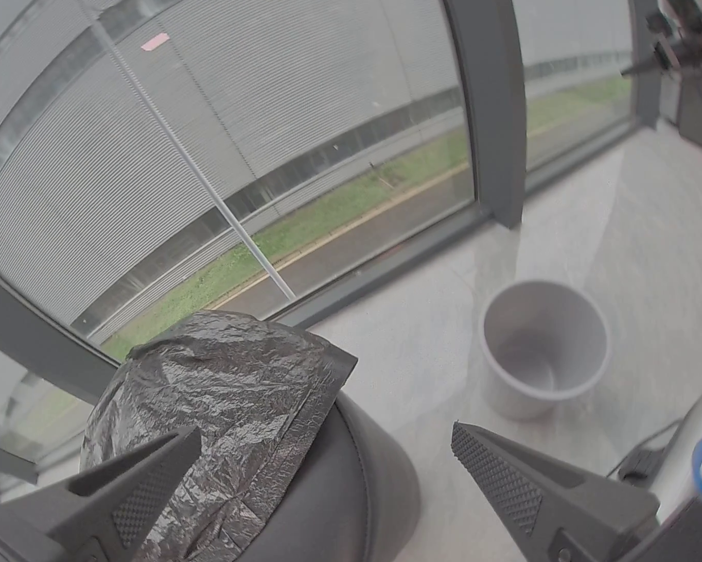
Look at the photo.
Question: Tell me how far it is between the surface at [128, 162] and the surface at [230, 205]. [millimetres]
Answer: 259 millimetres

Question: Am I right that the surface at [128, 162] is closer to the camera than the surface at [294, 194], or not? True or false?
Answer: true

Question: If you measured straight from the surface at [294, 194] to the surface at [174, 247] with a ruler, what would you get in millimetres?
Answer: 340 millimetres

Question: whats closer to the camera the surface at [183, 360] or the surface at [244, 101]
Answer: the surface at [183, 360]

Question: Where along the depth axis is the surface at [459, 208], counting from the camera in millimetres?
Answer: 924 millimetres

